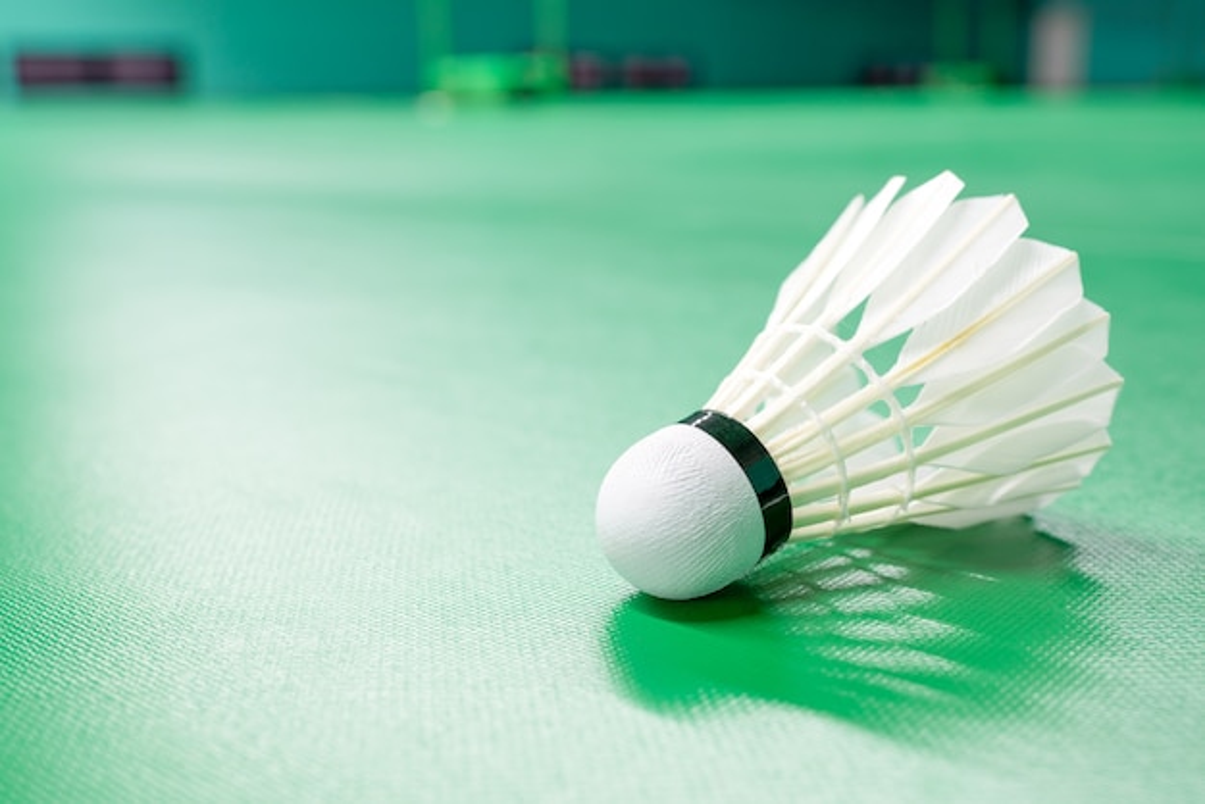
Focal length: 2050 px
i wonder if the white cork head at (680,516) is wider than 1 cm yes
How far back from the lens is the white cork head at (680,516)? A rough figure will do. 30 cm
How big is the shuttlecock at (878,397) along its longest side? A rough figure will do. 8 cm
